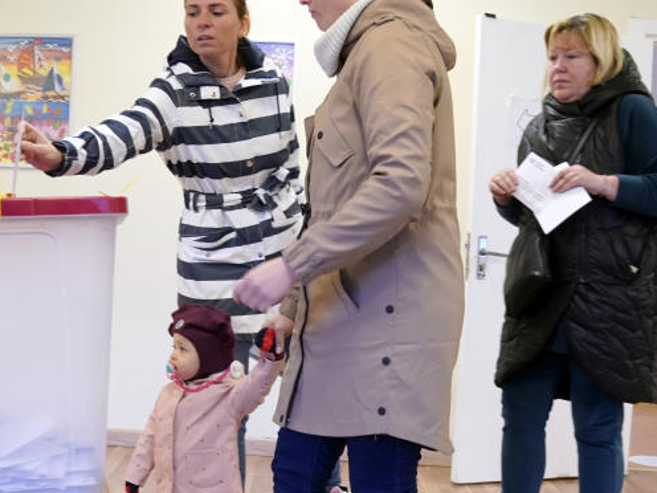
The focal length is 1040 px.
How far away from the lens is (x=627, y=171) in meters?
2.68

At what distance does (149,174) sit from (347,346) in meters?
3.04

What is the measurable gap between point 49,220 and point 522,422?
1495 millimetres

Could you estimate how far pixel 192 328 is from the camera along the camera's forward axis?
2223mm

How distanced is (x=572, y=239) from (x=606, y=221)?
0.09m

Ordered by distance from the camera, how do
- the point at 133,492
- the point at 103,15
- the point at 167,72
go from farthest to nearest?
1. the point at 103,15
2. the point at 167,72
3. the point at 133,492

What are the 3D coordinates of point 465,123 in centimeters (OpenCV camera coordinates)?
(61, -54, 469)

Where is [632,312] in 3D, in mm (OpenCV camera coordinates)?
(745, 162, 2582)

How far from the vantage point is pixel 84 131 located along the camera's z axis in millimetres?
2303

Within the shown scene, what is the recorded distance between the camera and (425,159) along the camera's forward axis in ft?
5.59

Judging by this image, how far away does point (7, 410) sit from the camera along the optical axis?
5.40ft

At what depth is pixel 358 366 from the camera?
179 centimetres

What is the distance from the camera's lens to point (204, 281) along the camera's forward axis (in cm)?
260

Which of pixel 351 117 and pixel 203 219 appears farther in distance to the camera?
pixel 203 219

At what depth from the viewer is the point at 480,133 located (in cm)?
422

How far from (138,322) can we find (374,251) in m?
3.05

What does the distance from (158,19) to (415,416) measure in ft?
10.9

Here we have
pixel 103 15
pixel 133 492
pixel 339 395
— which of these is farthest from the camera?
pixel 103 15

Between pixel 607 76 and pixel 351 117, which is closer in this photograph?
pixel 351 117

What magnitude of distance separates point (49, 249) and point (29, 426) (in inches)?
11.3

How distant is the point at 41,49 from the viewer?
4.68 metres

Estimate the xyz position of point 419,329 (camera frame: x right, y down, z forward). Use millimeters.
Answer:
(156, 143, 1792)

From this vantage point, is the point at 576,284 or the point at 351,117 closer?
the point at 351,117
